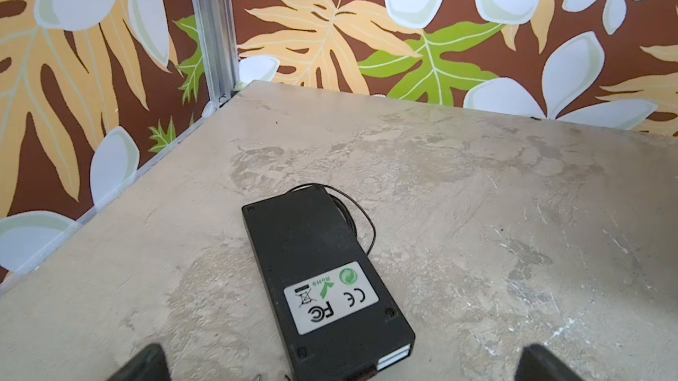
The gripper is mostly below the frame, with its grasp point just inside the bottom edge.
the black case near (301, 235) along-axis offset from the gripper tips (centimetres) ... 14
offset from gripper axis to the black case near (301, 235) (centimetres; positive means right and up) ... [-3, -7]
